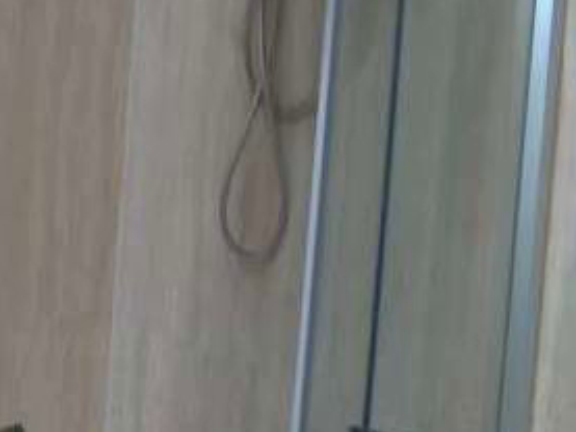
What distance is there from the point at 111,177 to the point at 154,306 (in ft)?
0.80

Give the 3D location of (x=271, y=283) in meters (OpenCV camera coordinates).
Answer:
(-0.034, 0.090, 1.225)

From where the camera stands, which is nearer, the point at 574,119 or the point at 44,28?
the point at 574,119

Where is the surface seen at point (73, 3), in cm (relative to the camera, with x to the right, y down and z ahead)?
(-44.1, -33.2, 134.9)

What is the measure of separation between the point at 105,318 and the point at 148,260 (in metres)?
0.16

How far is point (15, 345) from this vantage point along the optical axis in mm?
1288

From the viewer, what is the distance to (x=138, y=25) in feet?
4.80

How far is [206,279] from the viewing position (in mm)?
1309

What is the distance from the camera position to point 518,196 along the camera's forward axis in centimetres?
98.5

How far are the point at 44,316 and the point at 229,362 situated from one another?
0.40 m

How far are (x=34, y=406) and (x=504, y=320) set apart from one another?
88.8 centimetres

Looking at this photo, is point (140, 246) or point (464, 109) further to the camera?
point (140, 246)

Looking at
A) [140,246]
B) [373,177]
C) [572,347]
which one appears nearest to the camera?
[373,177]

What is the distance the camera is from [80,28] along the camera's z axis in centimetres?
136.6

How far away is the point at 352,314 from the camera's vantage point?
2.249ft

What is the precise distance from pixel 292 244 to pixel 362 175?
52.6 centimetres

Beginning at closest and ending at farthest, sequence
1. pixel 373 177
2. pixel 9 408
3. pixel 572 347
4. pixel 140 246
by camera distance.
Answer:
1. pixel 373 177
2. pixel 572 347
3. pixel 9 408
4. pixel 140 246

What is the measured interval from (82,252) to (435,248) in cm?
73.5

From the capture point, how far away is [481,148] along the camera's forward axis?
1.02 meters

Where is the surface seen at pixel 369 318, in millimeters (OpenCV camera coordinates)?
(75, 76, 692)

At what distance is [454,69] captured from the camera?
105.6cm

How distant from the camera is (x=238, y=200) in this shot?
4.187 ft
